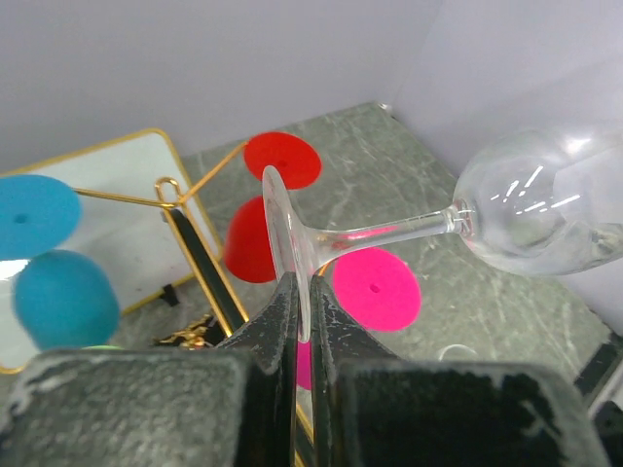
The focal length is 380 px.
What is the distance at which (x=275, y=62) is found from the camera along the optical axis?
2.156 feet

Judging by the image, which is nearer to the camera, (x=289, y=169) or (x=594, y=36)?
(x=289, y=169)

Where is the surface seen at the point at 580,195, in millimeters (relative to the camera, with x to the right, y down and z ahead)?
(106, -16, 148)

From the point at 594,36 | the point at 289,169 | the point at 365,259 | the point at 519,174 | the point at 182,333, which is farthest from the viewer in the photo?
the point at 594,36

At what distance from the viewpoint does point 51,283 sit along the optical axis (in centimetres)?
30.2

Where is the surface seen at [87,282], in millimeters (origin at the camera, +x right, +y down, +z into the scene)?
(-192, 40, 324)

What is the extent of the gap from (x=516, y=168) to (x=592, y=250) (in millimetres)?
48

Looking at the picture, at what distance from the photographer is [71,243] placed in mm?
466

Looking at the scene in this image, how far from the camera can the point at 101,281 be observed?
34.5 cm

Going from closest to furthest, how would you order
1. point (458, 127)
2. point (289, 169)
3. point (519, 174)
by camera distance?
1. point (519, 174)
2. point (289, 169)
3. point (458, 127)

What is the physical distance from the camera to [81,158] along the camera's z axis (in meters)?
0.48

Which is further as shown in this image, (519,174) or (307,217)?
(307,217)

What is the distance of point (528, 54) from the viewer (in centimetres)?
68.4

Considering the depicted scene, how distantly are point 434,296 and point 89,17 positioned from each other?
0.63m

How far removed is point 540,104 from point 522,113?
37 mm

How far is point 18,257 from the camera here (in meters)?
0.24

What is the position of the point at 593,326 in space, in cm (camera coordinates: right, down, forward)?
(53.0, 17.0, 70.6)

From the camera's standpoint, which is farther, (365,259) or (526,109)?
(526,109)

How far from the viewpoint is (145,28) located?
483 millimetres

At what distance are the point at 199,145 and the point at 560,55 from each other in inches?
25.67

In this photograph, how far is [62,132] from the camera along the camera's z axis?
20.61 inches

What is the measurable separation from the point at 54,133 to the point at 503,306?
0.77 meters

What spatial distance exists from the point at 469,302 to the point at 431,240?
0.433ft
